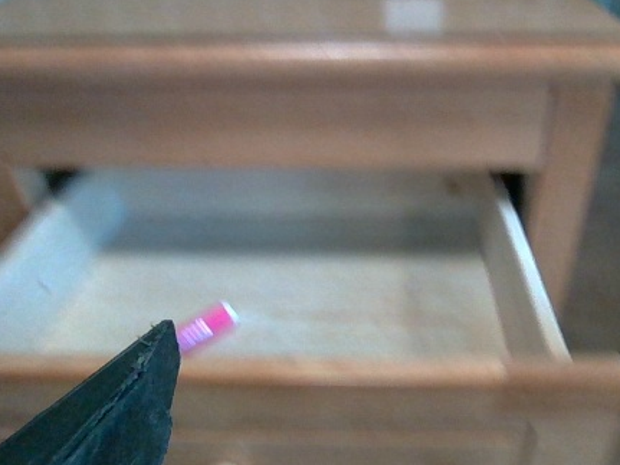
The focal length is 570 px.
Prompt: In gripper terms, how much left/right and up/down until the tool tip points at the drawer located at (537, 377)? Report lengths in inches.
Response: 2.7 to the right, then 4.5 down

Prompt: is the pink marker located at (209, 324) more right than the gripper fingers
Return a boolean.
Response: False

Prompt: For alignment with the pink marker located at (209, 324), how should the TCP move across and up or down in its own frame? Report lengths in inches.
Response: 4.7 to the left, then 8.6 down

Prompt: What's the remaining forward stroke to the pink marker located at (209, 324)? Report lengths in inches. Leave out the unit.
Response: 9.7

